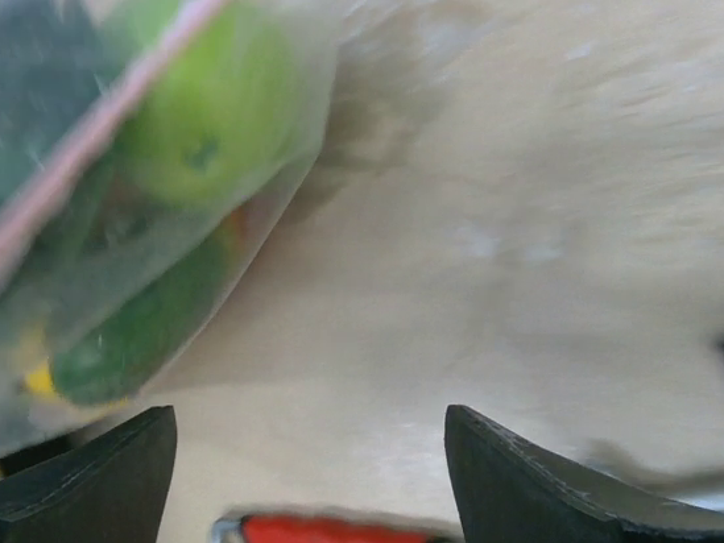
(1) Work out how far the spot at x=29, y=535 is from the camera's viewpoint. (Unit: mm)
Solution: 68 mm
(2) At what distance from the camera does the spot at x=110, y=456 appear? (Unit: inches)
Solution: 3.8 in
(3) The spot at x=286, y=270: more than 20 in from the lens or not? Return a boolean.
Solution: false
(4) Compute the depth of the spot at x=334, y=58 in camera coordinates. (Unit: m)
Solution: 0.241 m
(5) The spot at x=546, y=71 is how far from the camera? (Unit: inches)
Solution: 7.8 in
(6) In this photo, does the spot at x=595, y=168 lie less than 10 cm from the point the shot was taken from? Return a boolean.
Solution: false
